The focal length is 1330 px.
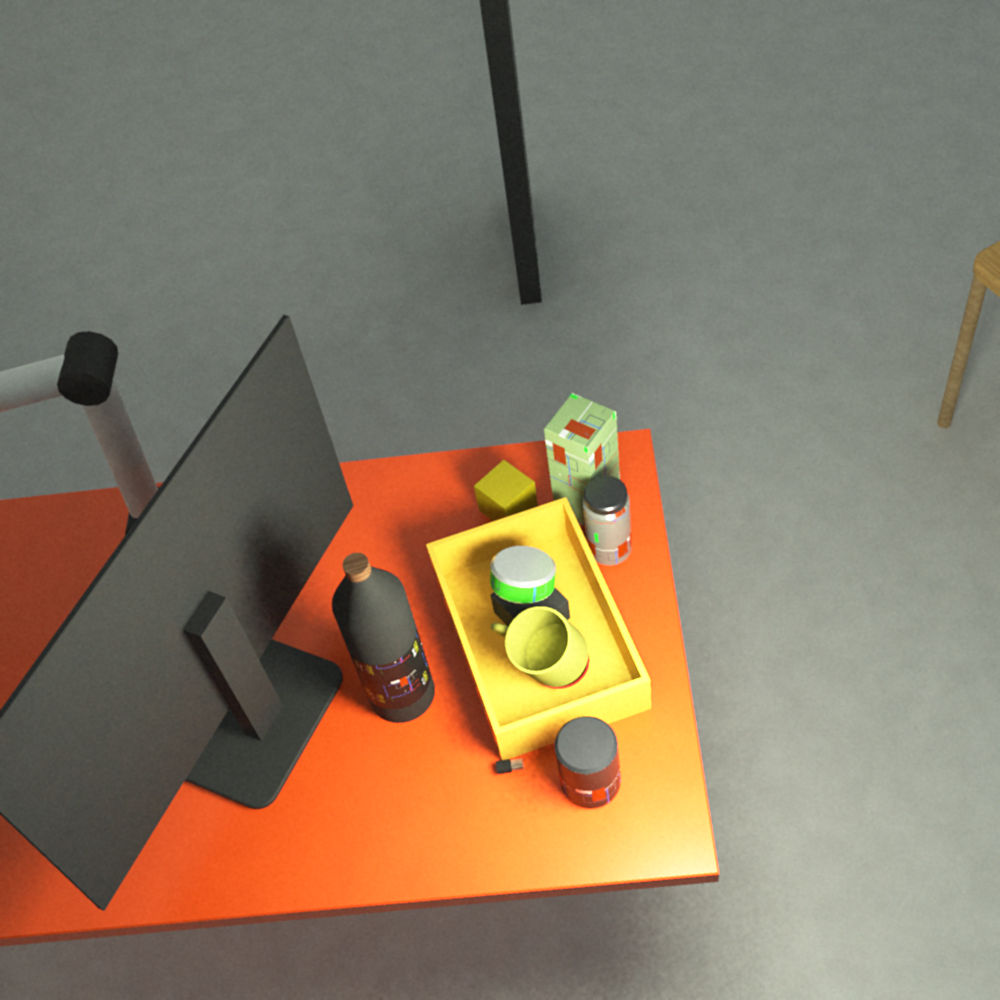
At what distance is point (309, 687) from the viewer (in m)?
1.749

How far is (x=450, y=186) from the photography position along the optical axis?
3356 millimetres

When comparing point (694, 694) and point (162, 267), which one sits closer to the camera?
point (694, 694)

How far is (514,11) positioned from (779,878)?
8.417ft

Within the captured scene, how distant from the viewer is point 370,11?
3.838 metres

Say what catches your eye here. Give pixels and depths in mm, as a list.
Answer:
- can (588,761): 1537 mm
- jar (607,520): 1728 mm

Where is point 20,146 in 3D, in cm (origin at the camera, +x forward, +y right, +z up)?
(364.5, -131.5, 96.9)

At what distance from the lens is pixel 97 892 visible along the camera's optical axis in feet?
4.911

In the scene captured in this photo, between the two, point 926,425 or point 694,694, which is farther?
point 926,425

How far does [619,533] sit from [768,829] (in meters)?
0.808

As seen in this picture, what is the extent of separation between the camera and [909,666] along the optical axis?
2443 mm

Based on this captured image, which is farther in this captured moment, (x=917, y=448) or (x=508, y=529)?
(x=917, y=448)

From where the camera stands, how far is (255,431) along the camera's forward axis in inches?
60.09

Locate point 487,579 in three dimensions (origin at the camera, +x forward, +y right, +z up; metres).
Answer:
(1.826, -0.017, -0.109)

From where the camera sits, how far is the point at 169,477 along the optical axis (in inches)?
55.12

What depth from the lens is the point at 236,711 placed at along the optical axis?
5.432 feet

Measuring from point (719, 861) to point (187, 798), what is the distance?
3.267 feet

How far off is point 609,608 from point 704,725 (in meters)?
0.799
